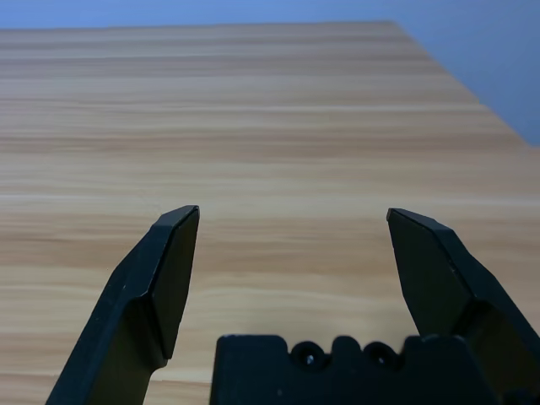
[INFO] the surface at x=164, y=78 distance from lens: 52.6cm.
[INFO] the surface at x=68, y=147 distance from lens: 42.4cm.
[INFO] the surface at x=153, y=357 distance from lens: 8.8cm.
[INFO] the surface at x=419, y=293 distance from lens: 10.3cm.
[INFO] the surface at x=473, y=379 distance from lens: 5.6cm.
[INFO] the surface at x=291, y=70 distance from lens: 51.6cm.
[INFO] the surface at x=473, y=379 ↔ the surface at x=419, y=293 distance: 4.9cm.
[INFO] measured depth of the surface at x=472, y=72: 62.9cm.
